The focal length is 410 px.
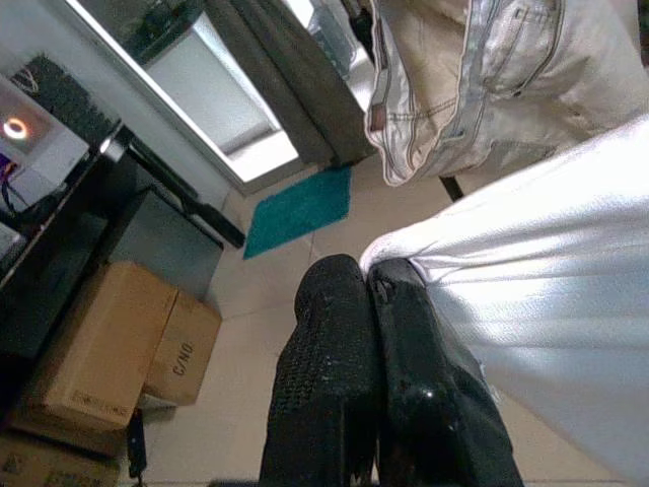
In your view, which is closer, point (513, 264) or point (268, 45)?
point (513, 264)

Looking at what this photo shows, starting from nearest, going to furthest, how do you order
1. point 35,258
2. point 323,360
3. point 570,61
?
1. point 323,360
2. point 570,61
3. point 35,258

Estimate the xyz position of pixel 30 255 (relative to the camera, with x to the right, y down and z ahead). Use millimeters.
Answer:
(-785, 33, 1081)

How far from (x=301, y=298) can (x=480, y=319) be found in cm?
4.6

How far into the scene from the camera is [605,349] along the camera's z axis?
0.337ft

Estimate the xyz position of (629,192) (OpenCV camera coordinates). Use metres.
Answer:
(0.054, -0.009, 0.073)

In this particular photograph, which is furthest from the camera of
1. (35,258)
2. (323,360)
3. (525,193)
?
(35,258)

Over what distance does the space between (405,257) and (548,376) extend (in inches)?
2.24

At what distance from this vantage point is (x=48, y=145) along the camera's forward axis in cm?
118.2

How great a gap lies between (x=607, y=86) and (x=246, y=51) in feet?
3.607

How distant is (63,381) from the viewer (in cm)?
109.9

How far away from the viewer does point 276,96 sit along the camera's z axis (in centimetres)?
138.8

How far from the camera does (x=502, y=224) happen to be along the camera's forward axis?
8.8 centimetres

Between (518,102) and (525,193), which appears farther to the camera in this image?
(518,102)

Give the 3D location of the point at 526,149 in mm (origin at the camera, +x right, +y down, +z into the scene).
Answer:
(264, -123, 546)

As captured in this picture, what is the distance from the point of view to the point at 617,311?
97mm

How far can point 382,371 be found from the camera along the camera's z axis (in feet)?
0.200

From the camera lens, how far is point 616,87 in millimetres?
424

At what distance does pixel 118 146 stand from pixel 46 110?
0.219m

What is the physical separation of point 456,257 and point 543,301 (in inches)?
1.02

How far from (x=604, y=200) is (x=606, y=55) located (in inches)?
16.91

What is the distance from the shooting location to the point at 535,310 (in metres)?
0.099

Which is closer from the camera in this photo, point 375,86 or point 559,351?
point 559,351
